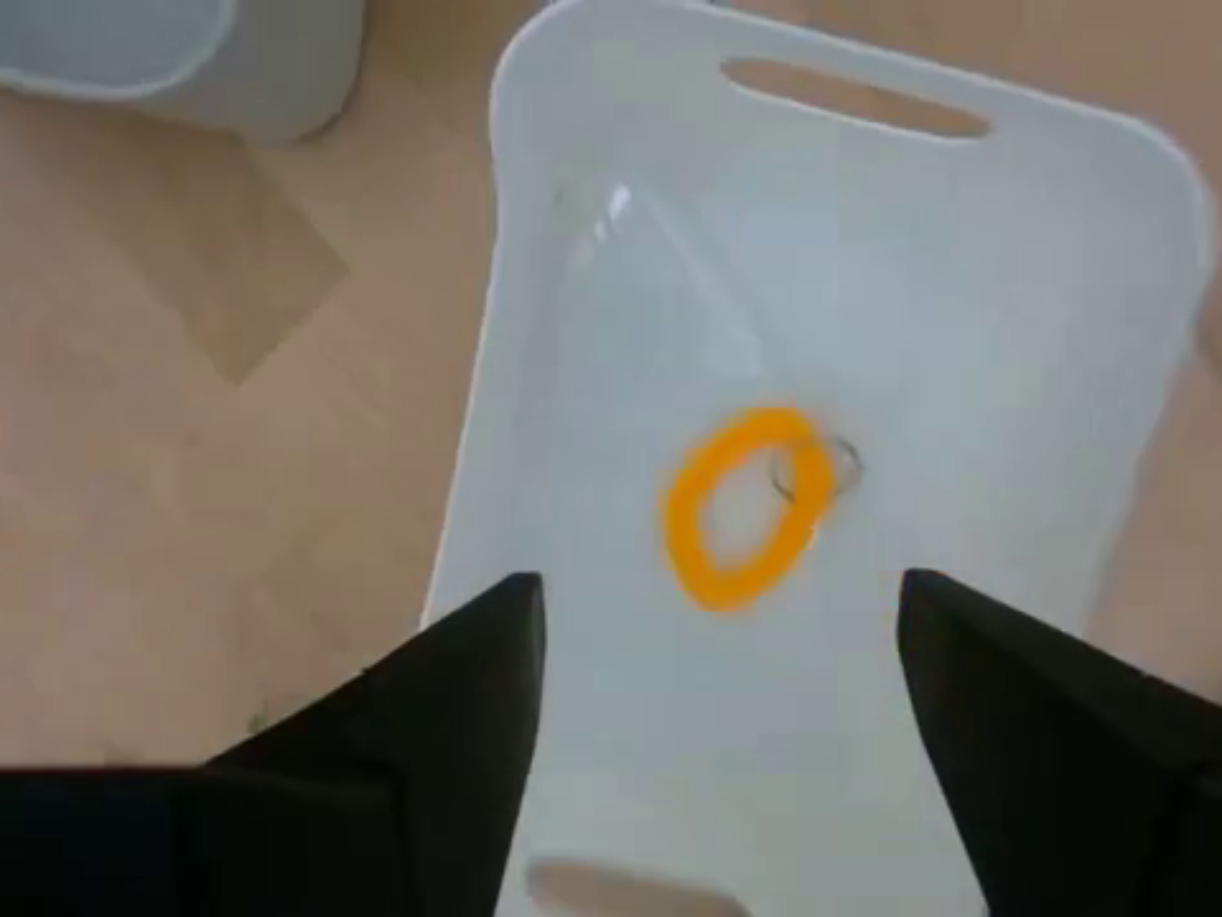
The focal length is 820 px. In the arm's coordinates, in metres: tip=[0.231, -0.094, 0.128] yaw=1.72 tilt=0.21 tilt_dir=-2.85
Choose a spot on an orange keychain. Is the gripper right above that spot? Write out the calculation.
Orange keychain: at (739, 505)
Spot straight below the gripper: (689, 463)
Error right in the image ≈ 0.014 m
Error up in the image ≈ -0.011 m
Image right, in the arm's axes = (cos(yaw), sin(yaw)) = (cos(1.72), sin(1.72)) = (-0.149, 0.989)
Image up, in the arm's axes = (-sin(yaw), cos(yaw)) = (-0.989, -0.149)
Move = error right * image right + error up * image up = 0.014 * (-0.149, 0.989) + (-0.011) * (-0.989, -0.149) = (0.009, 0.015) m
Target = tip + move = (0.231, -0.094) + (0.009, 0.015) = (0.240, -0.079) m
Length of the move = sqrt(0.009^2 + 0.015^2) = 0.017 m
Lined up (within 0.02 m)? 0.017 < 0.02, so yes
